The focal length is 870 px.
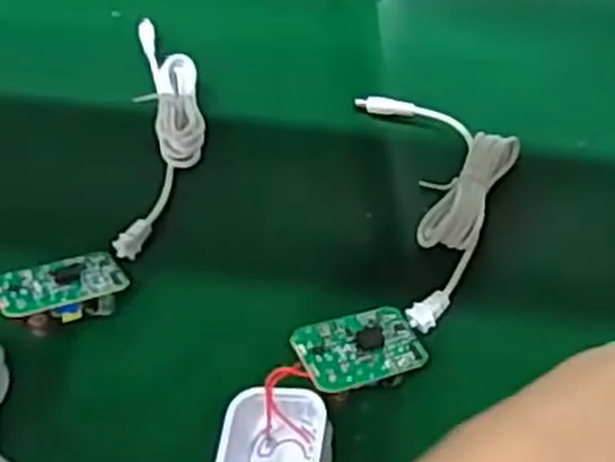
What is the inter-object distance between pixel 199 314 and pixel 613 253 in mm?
222

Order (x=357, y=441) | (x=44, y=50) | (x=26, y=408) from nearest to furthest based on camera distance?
(x=357, y=441), (x=26, y=408), (x=44, y=50)

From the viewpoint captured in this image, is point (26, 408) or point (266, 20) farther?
point (266, 20)

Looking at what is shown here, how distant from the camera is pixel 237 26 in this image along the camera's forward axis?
0.63 m

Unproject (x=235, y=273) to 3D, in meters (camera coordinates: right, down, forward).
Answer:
(-0.037, 0.023, 0.487)

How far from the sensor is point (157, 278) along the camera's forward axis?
49.4 cm

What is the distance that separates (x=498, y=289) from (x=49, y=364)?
0.770 feet

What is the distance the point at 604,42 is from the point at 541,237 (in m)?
0.17

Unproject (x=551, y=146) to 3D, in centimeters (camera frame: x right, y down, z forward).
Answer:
(14.5, -5.0, 49.9)

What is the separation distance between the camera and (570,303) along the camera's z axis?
42.9 cm

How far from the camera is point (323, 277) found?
1.560 feet

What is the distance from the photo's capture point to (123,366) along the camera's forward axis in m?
0.47

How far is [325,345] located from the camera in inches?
16.12

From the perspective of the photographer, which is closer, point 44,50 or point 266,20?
point 266,20

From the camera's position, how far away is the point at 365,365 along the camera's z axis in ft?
1.33

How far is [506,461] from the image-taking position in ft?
0.88

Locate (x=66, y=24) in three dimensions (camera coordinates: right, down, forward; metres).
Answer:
(-0.200, -0.176, 0.773)

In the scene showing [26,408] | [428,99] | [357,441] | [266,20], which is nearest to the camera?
[357,441]

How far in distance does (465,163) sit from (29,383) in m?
0.25

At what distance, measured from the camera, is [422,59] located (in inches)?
22.90

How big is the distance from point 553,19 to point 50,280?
13.97 inches

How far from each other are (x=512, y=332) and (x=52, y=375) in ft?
0.77
